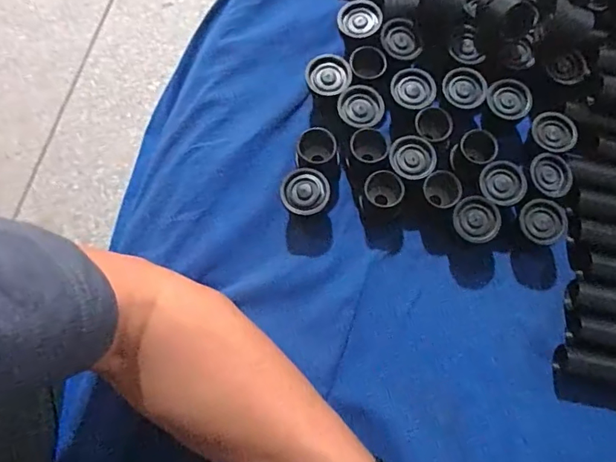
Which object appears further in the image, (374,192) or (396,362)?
(374,192)

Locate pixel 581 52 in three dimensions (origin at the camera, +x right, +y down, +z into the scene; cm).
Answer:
(22.3, -14.5, 35.8)

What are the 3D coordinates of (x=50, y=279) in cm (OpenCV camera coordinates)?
(-11.5, 2.3, 22.6)

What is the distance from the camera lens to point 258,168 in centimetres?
38.1

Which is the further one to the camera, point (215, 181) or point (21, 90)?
point (21, 90)

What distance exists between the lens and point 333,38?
0.413 meters

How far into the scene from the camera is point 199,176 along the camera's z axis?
383 mm

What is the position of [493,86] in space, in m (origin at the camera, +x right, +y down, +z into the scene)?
(0.150, -0.116, 0.362)

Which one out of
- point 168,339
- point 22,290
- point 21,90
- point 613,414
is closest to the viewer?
point 22,290

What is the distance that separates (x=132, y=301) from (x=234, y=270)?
9.9cm

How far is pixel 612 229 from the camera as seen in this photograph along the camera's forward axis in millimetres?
334

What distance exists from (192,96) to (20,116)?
3.456 ft

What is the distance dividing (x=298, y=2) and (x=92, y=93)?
3.300 ft

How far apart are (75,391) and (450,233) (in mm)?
306

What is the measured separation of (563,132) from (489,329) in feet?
0.541

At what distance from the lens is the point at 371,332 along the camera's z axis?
33.8 centimetres

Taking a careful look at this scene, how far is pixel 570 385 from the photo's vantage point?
1.028 feet

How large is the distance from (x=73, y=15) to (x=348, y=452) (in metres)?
1.423

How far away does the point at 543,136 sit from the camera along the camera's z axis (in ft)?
1.143

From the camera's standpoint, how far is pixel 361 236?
14.22 inches

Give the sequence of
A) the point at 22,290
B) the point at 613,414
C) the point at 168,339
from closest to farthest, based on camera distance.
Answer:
the point at 22,290
the point at 168,339
the point at 613,414

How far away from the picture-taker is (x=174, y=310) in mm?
277

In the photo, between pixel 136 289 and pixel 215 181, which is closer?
pixel 136 289
